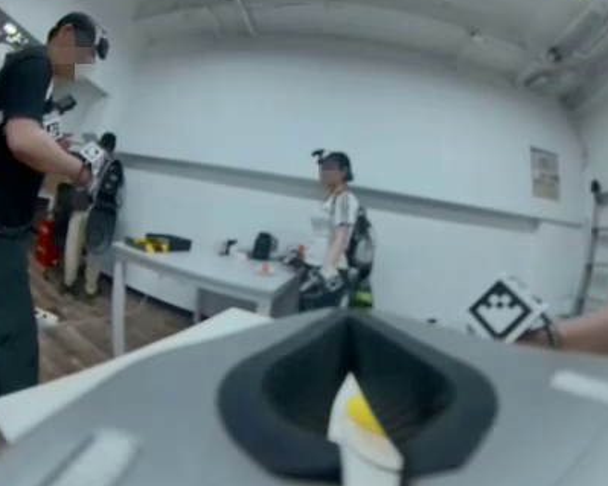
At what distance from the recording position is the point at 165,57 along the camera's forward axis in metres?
2.106

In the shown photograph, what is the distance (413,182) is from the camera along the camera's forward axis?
5.652 ft

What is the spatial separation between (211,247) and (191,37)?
2.538 metres

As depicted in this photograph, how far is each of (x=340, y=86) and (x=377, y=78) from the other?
1.211ft

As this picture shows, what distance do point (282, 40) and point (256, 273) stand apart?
2.326m

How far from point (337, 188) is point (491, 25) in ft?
7.116

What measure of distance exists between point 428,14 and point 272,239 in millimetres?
2362

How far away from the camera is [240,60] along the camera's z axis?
1.945 meters

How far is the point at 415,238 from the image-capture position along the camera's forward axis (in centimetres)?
181.9

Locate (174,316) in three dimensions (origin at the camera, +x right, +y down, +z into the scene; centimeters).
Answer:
(-120.8, 70.5, 209.7)

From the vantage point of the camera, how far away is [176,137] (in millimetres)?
2077

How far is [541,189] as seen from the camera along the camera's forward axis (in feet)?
4.910

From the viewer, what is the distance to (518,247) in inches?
64.79

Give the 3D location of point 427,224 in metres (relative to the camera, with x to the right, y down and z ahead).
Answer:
(1.055, -0.130, 1.795)

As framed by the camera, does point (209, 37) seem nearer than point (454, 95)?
No

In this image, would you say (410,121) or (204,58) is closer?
(410,121)

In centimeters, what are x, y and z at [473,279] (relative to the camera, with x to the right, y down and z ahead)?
(149.2, 39.6, 175.5)

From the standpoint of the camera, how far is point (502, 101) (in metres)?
1.507

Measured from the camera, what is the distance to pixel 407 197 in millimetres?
1809

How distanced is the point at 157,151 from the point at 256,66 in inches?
52.69
